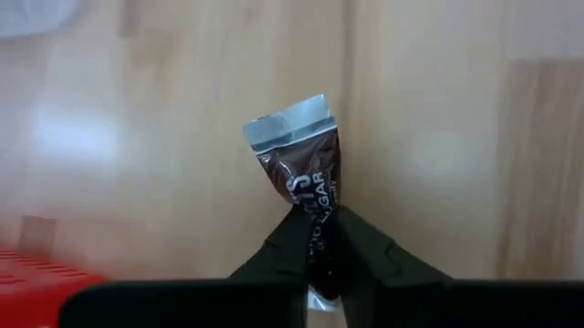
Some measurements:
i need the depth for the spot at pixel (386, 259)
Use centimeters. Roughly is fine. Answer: Roughly 7 cm.
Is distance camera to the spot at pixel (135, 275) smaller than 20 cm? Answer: Yes
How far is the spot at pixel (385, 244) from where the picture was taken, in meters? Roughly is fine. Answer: Looks like 0.07 m.
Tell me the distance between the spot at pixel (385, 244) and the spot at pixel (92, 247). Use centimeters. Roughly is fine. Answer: Around 14 cm, point to point.
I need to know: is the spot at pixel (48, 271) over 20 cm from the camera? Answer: No
